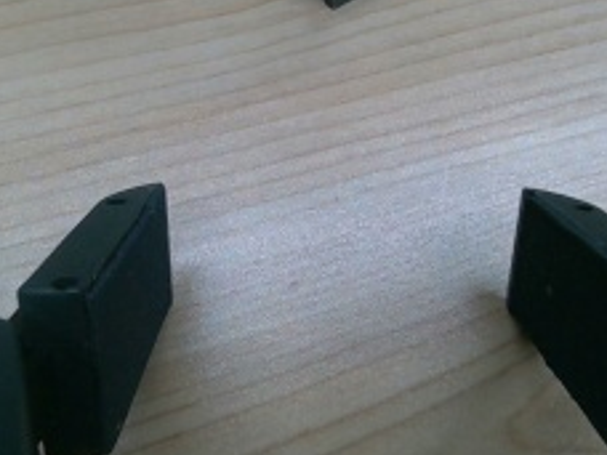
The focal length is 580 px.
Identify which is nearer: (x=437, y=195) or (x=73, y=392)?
(x=73, y=392)

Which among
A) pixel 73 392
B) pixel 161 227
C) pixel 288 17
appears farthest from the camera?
pixel 288 17

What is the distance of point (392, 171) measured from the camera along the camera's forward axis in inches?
4.76

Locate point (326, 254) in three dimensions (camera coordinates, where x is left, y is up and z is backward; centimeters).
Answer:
(-0.4, -0.5, -11.2)

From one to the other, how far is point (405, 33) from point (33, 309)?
11.0cm

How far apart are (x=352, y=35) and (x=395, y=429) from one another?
0.294ft

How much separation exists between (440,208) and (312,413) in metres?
0.047

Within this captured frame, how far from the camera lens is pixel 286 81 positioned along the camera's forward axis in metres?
0.131

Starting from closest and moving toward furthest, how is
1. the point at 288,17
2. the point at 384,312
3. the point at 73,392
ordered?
the point at 73,392, the point at 384,312, the point at 288,17

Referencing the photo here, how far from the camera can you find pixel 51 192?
116mm

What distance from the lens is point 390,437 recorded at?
0.098 metres

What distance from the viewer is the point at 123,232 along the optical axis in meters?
0.074

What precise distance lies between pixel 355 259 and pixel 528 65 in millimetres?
66

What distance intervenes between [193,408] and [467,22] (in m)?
0.109

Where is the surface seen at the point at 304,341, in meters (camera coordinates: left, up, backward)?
(0.000, -0.020, -0.104)

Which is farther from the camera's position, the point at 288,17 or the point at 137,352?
the point at 288,17

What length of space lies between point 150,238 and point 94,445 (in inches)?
1.09

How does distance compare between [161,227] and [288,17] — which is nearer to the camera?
[161,227]

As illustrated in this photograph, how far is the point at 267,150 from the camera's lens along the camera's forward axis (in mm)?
122

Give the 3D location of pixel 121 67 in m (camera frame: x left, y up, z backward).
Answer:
(0.043, 0.037, -0.131)

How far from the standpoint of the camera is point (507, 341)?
0.347ft

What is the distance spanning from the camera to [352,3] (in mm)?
143

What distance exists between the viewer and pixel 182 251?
0.365 ft
